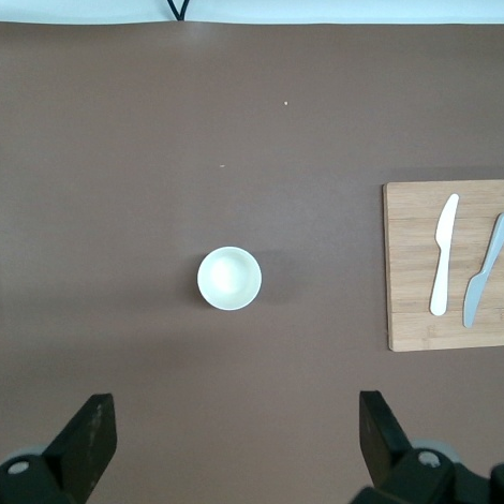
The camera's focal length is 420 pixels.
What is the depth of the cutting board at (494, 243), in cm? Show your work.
True span ≈ 23.6 cm
Opposite edges: (493, 180), (496, 346)
Apparent span = √((496 - 493)² + (346 - 180)²) = 166 px
Distance from the camera = focal length · true span / apparent span = 420 · 23.6 / 166 = 59.7 cm
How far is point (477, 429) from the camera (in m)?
0.596
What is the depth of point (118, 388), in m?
0.566
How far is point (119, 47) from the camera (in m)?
0.571
